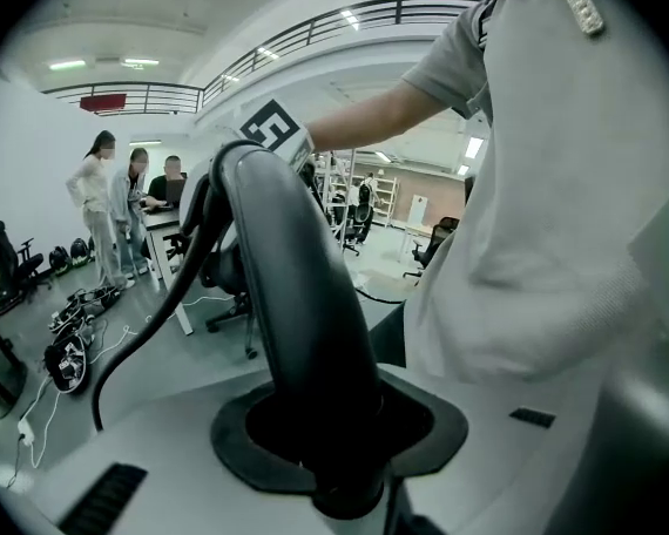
Of the surface at 201,319 and the surface at 258,222, the lower depth value goes to the surface at 258,222.
The z-distance from the camera to the surface at 400,261 is 3843mm.
As the crow flies, the surface at 270,222 to the surface at 365,283 is 1969mm.
